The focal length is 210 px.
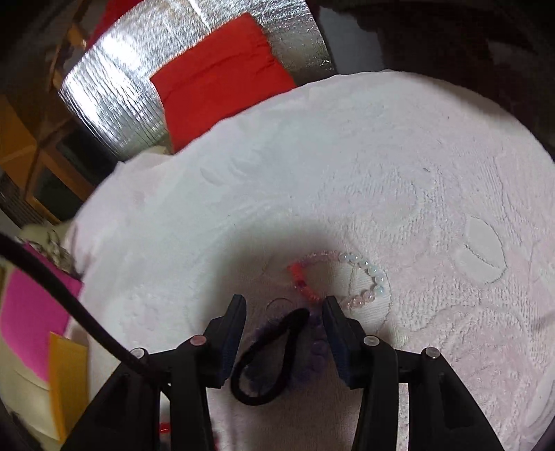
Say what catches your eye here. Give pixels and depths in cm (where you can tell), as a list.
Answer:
- black hair tie [274,350]
- white cloth [312,173]: 19.9 cm

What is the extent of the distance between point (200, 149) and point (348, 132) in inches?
11.32

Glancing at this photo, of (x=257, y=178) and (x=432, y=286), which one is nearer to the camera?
(x=432, y=286)

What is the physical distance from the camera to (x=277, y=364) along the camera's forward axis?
0.393 feet

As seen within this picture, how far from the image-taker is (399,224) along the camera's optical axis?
0.14 meters

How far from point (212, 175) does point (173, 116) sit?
0.45 metres

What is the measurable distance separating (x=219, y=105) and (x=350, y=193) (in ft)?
1.68

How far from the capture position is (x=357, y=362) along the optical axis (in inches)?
2.74

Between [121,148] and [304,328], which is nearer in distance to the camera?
[304,328]

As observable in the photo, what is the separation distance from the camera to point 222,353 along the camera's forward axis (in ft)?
0.24

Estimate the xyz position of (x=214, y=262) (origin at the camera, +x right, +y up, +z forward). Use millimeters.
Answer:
(-60, -17, 187)

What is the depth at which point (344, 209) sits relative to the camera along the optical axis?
0.16 m

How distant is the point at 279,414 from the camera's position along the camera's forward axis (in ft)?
0.34

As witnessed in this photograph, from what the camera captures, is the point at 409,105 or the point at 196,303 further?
the point at 409,105

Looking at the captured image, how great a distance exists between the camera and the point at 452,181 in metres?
0.13

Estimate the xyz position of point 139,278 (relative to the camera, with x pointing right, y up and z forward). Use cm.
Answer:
(-18.3, -4.5, 23.1)

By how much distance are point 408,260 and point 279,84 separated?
56.7 centimetres

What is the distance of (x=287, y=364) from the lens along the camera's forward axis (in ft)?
0.39
